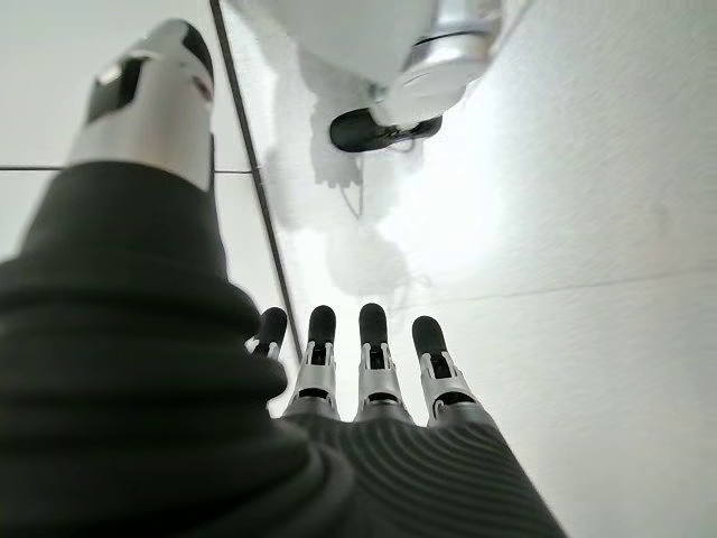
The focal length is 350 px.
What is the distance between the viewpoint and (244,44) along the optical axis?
60.1cm

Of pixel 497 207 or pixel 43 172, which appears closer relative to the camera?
pixel 43 172

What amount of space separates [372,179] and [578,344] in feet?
1.46

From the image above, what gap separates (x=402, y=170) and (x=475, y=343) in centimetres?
32.6

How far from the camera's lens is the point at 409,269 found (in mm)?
616

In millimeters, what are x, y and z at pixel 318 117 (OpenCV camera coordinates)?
(-28, -227, 604)

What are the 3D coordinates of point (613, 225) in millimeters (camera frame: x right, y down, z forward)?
(442, -38, 572)

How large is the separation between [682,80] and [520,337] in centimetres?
45.3

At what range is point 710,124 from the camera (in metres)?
0.53

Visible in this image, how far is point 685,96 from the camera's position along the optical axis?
53.1 centimetres

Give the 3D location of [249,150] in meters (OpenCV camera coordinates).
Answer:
(-0.145, -0.167, 0.595)

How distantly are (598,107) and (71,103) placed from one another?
0.67 meters

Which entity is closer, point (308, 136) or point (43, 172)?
point (43, 172)

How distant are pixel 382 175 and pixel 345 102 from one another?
0.14 m

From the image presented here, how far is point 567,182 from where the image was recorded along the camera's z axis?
22.45 inches

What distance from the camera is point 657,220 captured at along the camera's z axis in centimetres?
56.1

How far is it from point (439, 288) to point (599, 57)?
0.42 metres

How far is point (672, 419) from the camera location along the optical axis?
0.61m

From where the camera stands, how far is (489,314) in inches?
24.13

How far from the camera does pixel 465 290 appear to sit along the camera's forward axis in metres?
0.61

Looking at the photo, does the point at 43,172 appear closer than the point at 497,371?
Yes
